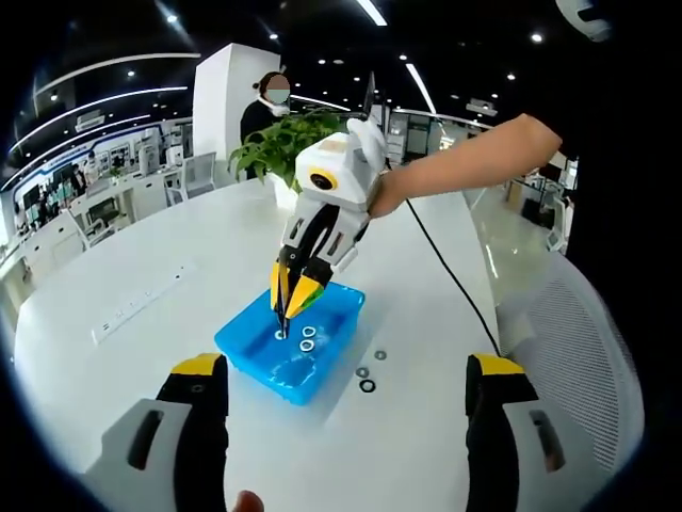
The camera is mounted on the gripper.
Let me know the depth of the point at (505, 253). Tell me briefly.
Estimated at 2.33 meters.
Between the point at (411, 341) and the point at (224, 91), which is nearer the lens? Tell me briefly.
The point at (411, 341), it seems.
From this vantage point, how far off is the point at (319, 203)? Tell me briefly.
Depth: 0.24 meters.
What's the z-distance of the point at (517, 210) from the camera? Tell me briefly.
Its depth is about 3.85 meters.
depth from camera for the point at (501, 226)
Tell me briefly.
It's about 3.17 meters away.
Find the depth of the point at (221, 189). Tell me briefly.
The depth is 1.00 meters.
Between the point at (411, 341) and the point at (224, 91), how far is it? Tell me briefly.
Around 3.45 meters.
